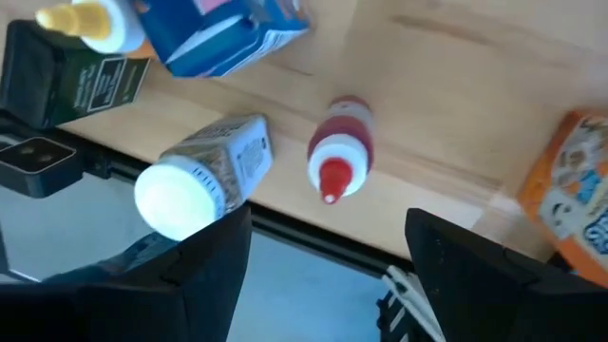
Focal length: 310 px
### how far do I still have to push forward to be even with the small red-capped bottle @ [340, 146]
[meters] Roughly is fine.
0.04 meters more.

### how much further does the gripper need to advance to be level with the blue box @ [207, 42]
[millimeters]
It's 14 millimeters.

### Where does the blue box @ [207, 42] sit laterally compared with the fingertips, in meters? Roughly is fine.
That's 0.04 meters to the left.

